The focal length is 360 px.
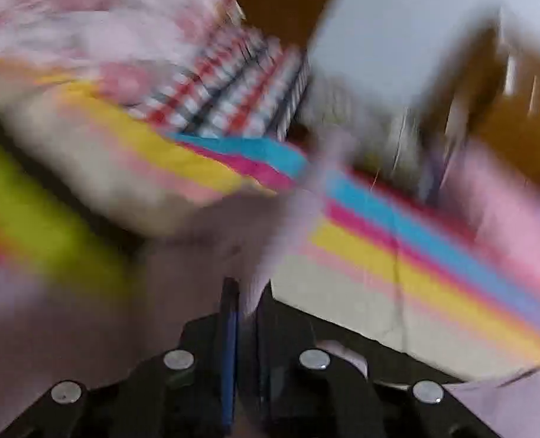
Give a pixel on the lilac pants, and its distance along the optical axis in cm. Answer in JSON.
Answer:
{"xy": [13, 343], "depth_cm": 14.9}

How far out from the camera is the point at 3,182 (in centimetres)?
19.6

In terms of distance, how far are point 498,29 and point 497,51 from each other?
91 mm

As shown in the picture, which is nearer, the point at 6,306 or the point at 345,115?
the point at 6,306

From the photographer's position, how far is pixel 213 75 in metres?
0.803

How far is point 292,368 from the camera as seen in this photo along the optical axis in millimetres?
77

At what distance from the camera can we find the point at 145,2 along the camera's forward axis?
0.721m

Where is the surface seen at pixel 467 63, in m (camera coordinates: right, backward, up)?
(0.816, -1.237, 0.615)

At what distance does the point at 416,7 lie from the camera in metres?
1.185

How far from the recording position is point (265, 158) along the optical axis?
14.38 inches

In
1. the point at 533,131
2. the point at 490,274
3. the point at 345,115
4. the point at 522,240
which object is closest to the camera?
the point at 490,274

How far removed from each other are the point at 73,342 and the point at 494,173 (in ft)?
4.435

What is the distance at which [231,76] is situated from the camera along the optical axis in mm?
851

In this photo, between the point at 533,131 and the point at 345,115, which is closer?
the point at 345,115

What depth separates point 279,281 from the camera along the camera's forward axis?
271mm

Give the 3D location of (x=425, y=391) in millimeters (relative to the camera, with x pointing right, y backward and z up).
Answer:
(33, -67, -37)

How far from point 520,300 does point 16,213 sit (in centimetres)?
59.2

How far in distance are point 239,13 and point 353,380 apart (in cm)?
137.3
